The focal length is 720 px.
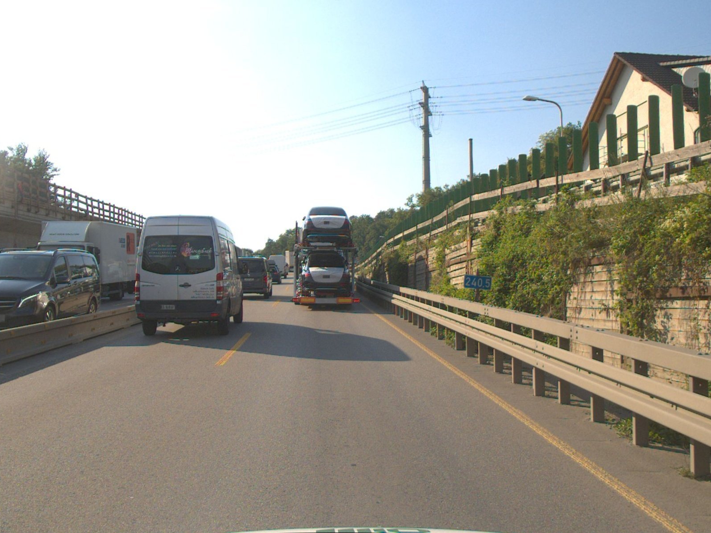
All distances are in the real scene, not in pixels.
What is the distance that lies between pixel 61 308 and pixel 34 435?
10.7 metres

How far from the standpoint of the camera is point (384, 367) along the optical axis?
11.1 metres

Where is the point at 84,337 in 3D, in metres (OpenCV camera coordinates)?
(-5.65, 1.41, 14.80)

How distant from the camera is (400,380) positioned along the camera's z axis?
32.1ft

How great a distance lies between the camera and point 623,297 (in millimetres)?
9617

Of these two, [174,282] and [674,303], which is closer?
[674,303]

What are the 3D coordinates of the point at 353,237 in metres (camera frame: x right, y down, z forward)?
(-0.11, -1.16, 30.52)

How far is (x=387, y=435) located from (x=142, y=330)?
1034 cm

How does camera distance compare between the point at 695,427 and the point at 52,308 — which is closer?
the point at 695,427

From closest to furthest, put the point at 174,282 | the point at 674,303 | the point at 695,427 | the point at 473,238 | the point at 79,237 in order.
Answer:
the point at 695,427 < the point at 674,303 < the point at 174,282 < the point at 473,238 < the point at 79,237

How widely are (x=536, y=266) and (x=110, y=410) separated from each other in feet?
28.1

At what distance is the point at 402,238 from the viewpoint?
33.4 meters

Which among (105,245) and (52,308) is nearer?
(52,308)

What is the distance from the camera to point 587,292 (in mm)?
11553

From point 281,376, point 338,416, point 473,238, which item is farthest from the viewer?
point 473,238

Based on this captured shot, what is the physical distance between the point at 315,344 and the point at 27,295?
638 centimetres

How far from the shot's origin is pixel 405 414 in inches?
297

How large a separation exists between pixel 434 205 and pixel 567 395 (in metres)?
18.6

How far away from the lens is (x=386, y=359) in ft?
39.5

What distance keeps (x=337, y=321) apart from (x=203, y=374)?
34.2 ft

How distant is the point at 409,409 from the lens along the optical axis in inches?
310

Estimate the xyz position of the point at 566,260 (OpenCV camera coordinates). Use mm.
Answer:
(3219, -79, 11038)

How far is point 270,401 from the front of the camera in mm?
8215
